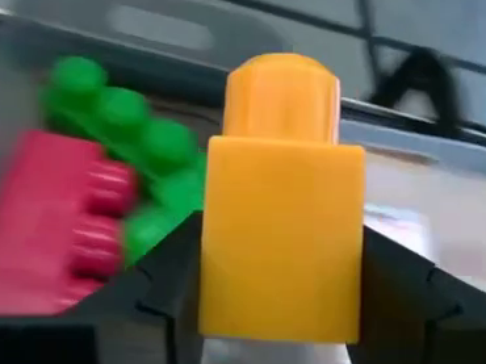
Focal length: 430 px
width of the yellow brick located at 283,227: 1.3 inches.
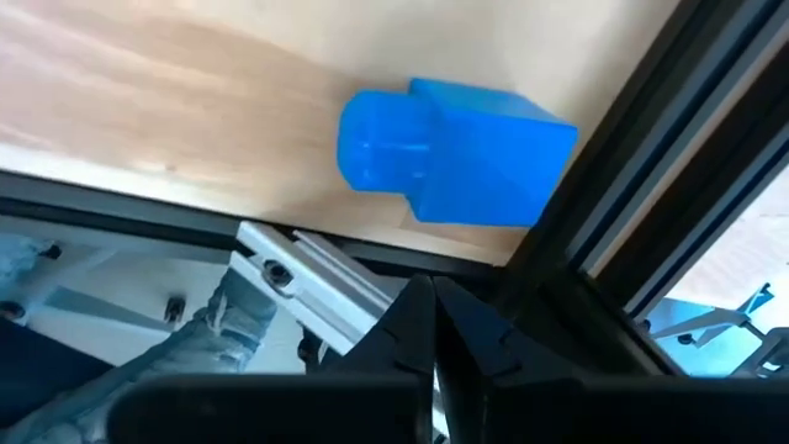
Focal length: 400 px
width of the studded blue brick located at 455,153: 1.6 inches.
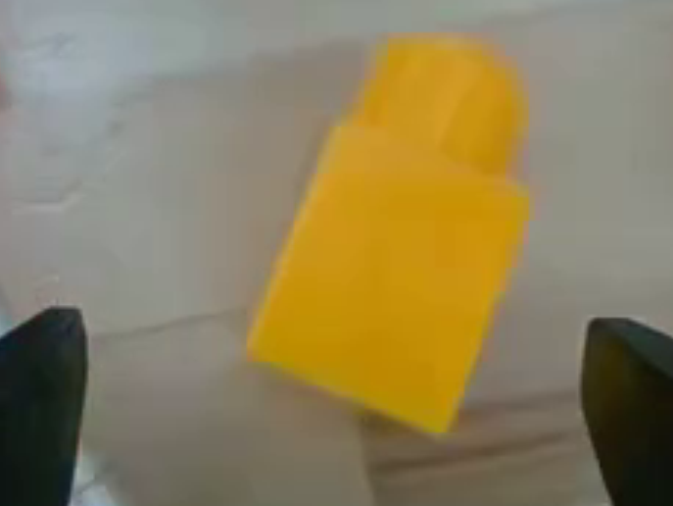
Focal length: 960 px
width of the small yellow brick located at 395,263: 1.2 inches.
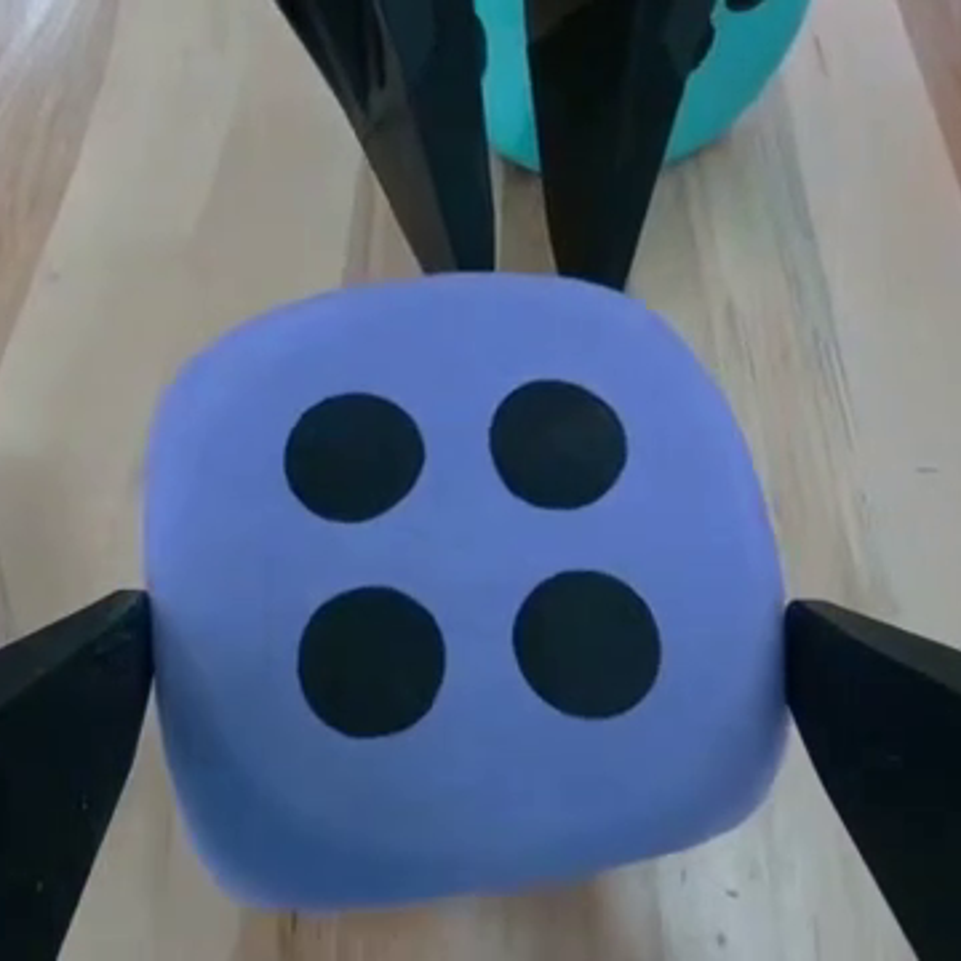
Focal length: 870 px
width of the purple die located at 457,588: 3.0 inches.
